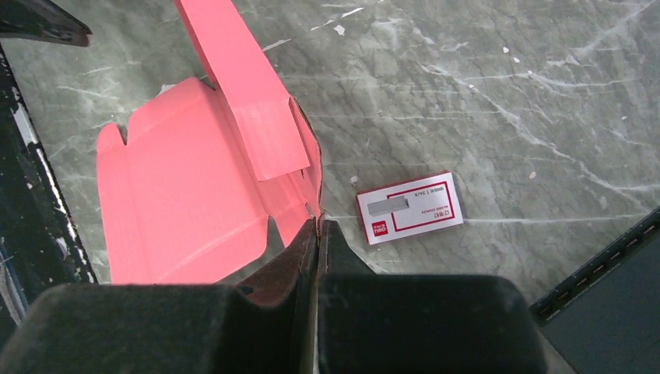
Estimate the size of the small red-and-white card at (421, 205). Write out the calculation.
Real span ≈ 6.7 cm
Endpoints: (362, 219), (456, 197)
Span in the image = √((456 − 362)² + (219 − 197)²) = 97 px
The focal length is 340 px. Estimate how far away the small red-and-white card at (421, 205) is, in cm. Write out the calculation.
Depth = focal length × real span ÷ span in the image = 340 × 6.7 ÷ 97 = 23.5 cm
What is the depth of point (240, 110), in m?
0.12
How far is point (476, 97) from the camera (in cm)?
24.7
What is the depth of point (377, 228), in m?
0.24
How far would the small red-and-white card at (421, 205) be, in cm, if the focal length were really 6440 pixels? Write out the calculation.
Depth = focal length × real span ÷ span in the image = 6440 × 6.7 ÷ 97 = 444.8 cm
